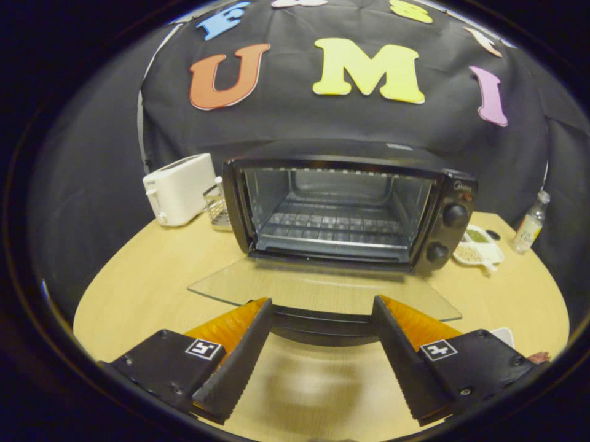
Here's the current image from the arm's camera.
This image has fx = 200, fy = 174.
1. Note to self: check how much farther the spot at (219, 142) is from the camera than the spot at (182, 309). A rough figure will do.
37 cm
2. Note to self: check how much farther the spot at (287, 218) is from the camera than the spot at (208, 301). A rough figure will do.
11 cm
3. Say which is more distant from the camera: the spot at (468, 280) or the spot at (214, 189).
The spot at (214, 189)
4. Give me the depth of the spot at (222, 286). A rough figure will do.
29 cm
5. Next, the distance between the spot at (182, 309) and the spot at (219, 142). A rough figure will do.
60 cm
6. How far is the spot at (208, 301) away from the spot at (222, 286)? A rough figure will do.
4 cm
